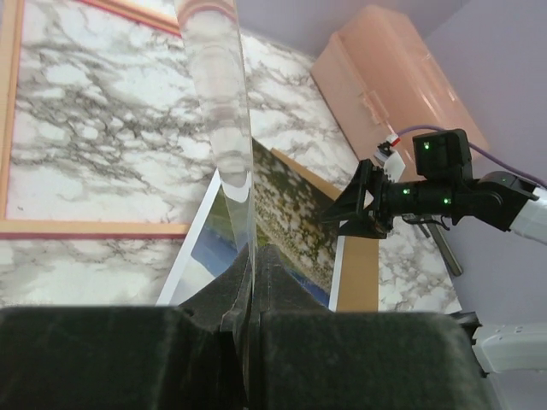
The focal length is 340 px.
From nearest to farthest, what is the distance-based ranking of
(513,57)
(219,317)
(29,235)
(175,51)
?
(219,317)
(29,235)
(175,51)
(513,57)

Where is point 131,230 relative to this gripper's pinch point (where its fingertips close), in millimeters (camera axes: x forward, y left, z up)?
(296, 187, -9)

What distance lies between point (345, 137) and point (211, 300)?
2.623 feet

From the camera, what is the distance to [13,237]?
1.212 feet

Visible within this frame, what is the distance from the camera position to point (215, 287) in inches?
3.65

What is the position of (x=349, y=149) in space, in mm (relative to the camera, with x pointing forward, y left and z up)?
(827, -183, 148)

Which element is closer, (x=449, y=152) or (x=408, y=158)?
(x=449, y=152)

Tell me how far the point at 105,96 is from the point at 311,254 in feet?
1.389

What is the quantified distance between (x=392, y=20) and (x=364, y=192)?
455 mm

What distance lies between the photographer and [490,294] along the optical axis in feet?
2.674

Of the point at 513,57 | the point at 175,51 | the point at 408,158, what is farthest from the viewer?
the point at 513,57

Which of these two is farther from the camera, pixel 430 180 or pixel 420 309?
pixel 420 309

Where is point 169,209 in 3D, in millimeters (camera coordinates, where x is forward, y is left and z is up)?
(492, 156, -1)

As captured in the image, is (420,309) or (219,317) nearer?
(219,317)

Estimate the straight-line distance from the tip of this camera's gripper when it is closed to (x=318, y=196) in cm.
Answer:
53.8

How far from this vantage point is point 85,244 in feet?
1.341

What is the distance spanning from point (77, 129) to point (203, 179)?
191 mm

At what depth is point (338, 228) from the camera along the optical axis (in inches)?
26.45

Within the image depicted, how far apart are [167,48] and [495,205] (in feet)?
1.979

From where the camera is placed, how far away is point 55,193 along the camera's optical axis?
41.3 cm

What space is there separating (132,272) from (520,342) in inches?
21.66

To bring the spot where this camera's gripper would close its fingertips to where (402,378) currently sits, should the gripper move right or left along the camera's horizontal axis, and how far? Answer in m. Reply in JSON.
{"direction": "right", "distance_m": 0.018}

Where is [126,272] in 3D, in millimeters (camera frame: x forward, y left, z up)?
(423, 190, -80)

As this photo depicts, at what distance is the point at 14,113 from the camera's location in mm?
423

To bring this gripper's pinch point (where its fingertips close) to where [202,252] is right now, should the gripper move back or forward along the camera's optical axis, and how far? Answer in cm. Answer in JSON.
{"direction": "forward", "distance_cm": 31.7}

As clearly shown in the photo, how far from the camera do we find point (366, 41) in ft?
2.381

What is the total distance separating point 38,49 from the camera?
47.7 centimetres
